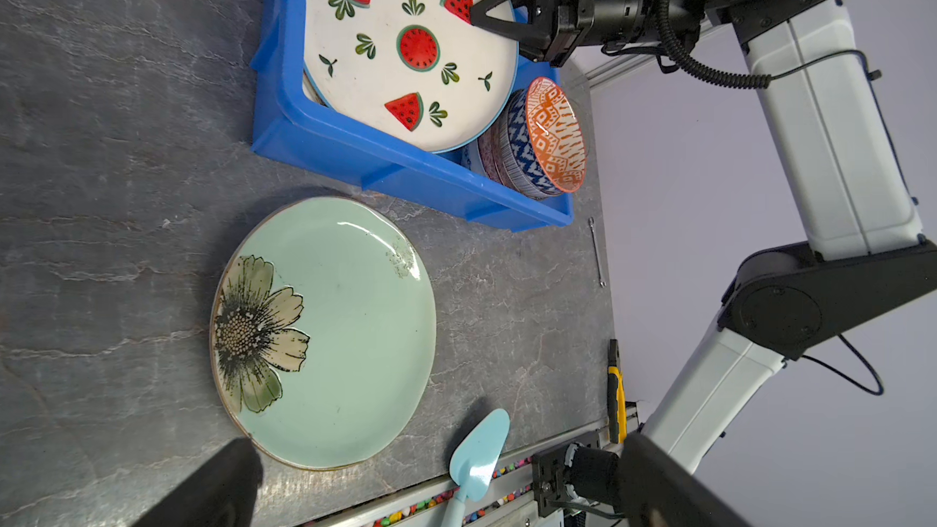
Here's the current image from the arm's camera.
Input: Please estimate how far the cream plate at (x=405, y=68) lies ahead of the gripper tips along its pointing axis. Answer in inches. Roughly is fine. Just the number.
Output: 12
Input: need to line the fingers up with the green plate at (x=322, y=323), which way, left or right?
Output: left
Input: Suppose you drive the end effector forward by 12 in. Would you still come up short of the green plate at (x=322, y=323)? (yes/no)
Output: No.
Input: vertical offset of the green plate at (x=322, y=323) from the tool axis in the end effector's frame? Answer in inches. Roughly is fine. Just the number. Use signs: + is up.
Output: -4
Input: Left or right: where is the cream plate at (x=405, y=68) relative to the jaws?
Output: left
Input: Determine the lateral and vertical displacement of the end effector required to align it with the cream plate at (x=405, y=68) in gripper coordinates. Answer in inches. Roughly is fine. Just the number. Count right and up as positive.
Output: [-1, 3]
